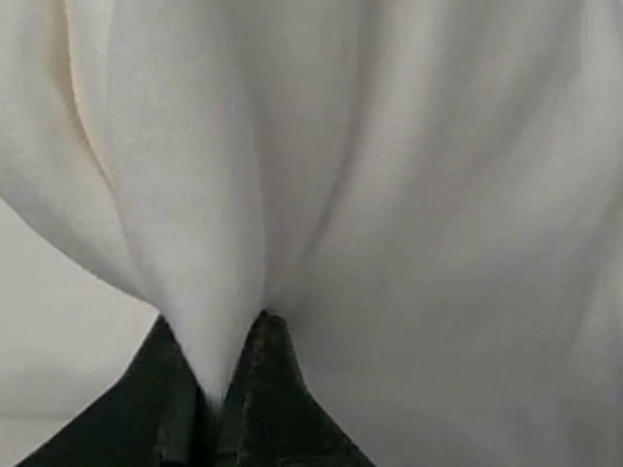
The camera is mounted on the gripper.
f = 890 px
Q: point <150, 201> vs point <569, 445>, which is further away
A: point <569, 445>
Q: Is the camera closer to point <211, 319> than to point <82, 339>?
A: yep
Q: What's the range from the camera to point <1, 447>?
A: 418 mm
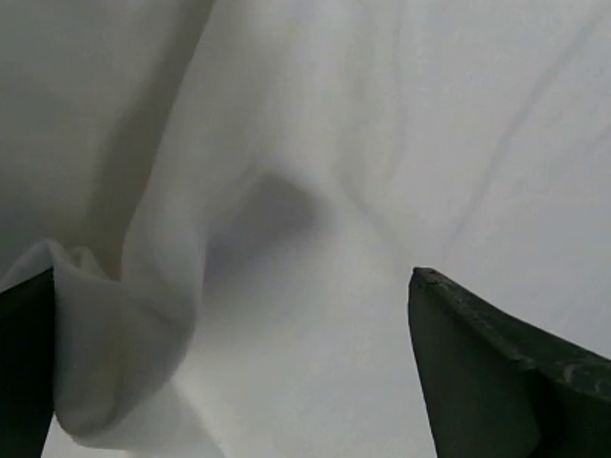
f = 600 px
Q: point <31, 142> vs point <201, 203>, which is further away
A: point <201, 203>
Q: What's the range from the camera to point <191, 216>?
A: 155 mm
